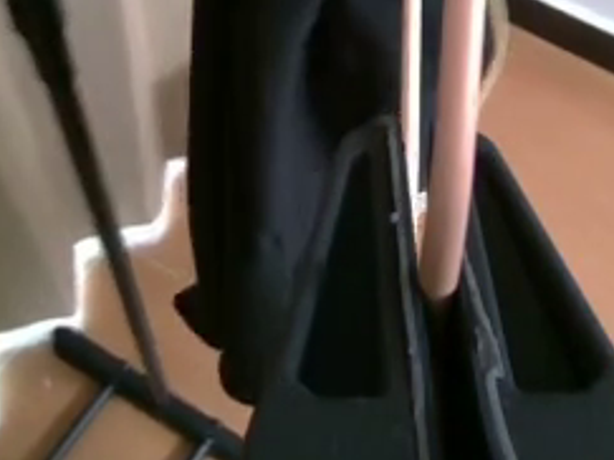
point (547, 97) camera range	1.58 meters
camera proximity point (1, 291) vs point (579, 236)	Point (1, 291)
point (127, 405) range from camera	1.21 meters
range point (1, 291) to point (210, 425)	0.34 meters
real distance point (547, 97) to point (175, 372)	0.88 meters
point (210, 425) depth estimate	1.18 meters
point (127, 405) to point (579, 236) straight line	0.79 meters
